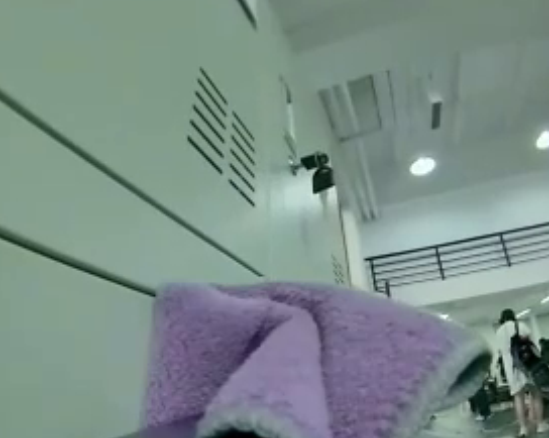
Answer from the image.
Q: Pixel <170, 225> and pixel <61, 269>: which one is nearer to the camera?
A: pixel <61, 269>
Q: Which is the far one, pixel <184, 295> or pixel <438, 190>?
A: pixel <438, 190>
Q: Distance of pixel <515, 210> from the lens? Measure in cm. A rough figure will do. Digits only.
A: 477
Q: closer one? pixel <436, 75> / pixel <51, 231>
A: pixel <51, 231>
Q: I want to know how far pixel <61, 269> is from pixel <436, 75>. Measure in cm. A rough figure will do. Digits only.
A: 471
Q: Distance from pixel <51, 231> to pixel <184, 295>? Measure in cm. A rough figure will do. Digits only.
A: 5
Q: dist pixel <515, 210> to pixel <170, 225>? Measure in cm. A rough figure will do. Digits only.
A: 644
